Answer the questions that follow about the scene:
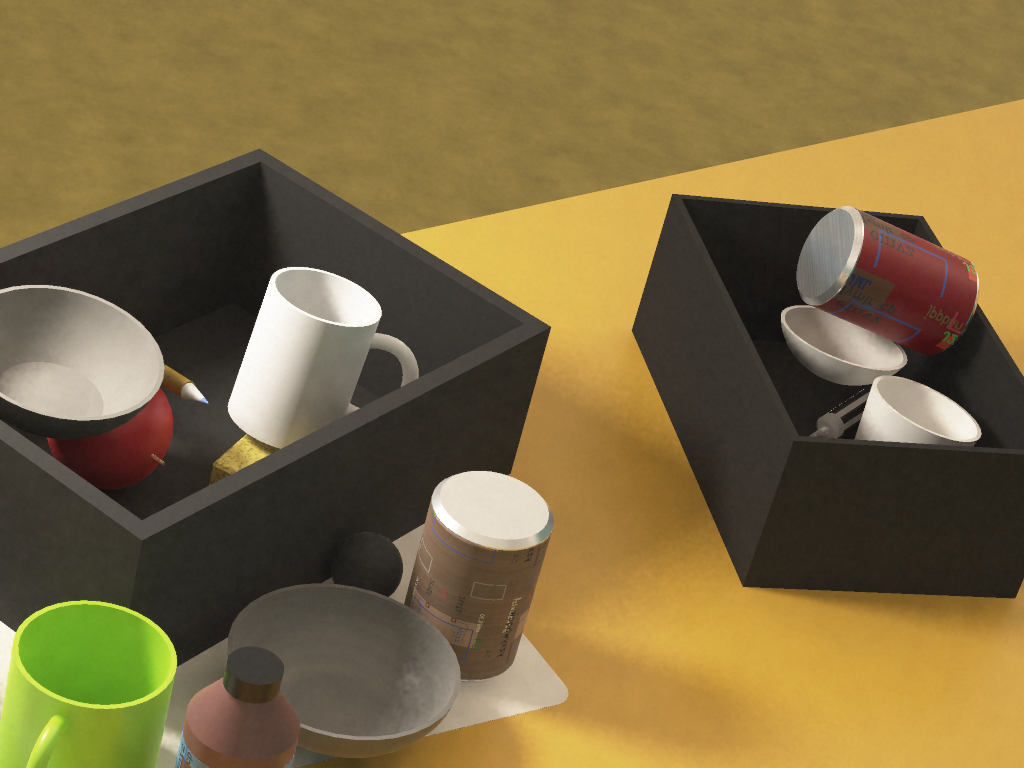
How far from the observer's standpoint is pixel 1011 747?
166.0cm

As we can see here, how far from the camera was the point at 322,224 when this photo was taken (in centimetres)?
179.7

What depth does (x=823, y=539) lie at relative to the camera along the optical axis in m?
1.727

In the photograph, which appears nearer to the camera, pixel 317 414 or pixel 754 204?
pixel 317 414

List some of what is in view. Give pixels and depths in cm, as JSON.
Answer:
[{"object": "mug", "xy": [308, 355], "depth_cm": 162.7}, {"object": "bowl", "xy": [353, 666], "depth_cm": 157.3}]

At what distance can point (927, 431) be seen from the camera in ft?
5.795

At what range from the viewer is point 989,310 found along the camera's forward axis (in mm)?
2123

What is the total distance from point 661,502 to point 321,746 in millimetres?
403

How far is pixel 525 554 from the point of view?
1.541 m

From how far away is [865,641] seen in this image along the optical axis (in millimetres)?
1718

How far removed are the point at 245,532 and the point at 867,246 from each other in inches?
20.31

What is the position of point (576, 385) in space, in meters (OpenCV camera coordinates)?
(0.046, 0.001, 1.894)

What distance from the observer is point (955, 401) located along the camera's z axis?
1888 millimetres

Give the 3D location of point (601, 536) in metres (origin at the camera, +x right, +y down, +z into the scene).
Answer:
(0.059, 0.101, 1.748)

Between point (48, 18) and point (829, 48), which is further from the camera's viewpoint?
point (829, 48)

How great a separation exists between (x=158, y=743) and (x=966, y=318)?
692 mm

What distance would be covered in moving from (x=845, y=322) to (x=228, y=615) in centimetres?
55.3

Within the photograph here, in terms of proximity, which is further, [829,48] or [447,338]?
[829,48]
